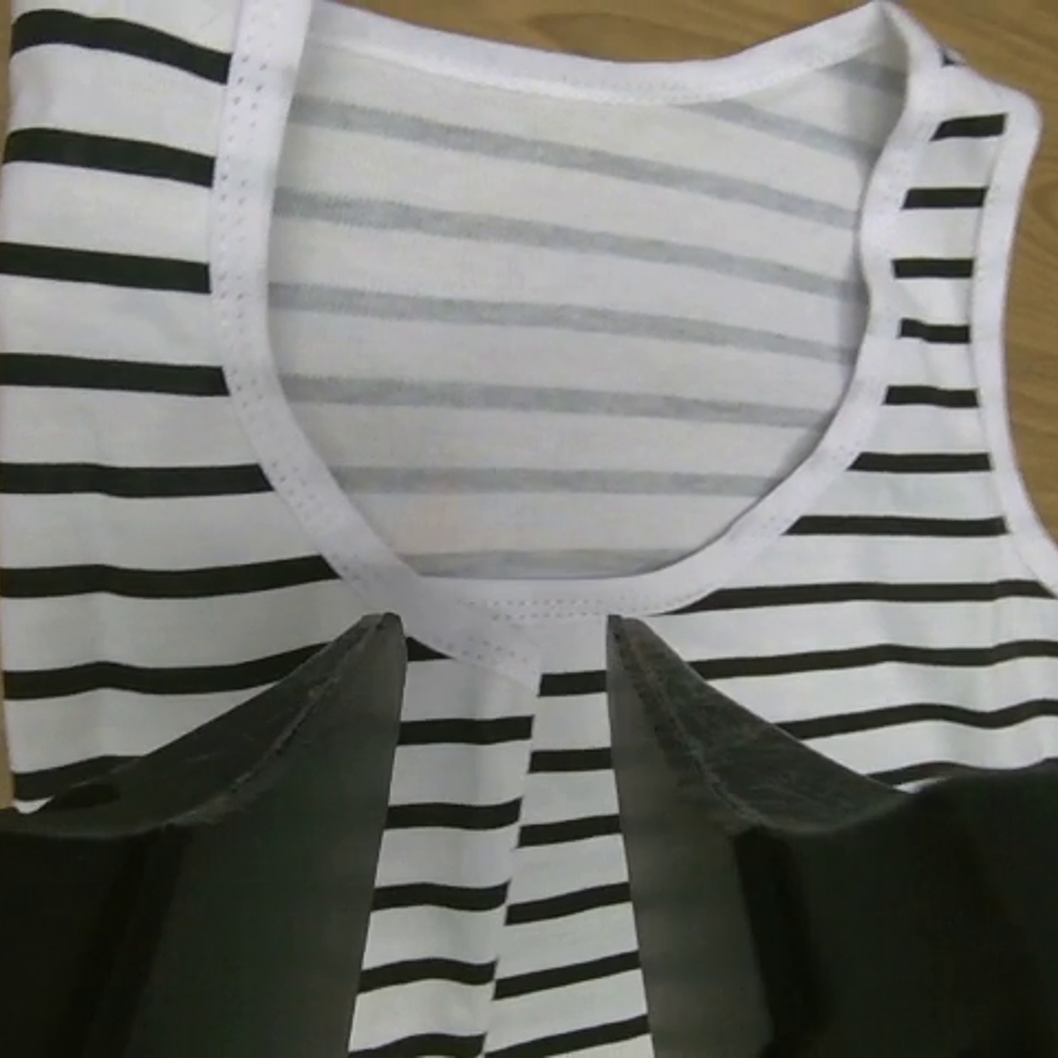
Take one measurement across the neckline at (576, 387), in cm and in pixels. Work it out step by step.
Physical size ≈ 12.5 cm
Opposite edges: (576, 58), (576, 618)
Size in pixels = 618 − 58 = 560 px
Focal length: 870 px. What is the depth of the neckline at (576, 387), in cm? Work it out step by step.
Depth = focal length × physical size ÷ size in pixels = 870 × 12.5 ÷ 560 = 19.4 cm
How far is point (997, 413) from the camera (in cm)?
24.5
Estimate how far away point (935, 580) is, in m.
0.244
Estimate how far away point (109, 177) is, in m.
0.155
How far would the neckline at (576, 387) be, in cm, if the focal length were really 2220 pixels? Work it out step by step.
Depth = focal length × physical size ÷ size in pixels = 2220 × 12.5 ÷ 560 = 49.6 cm
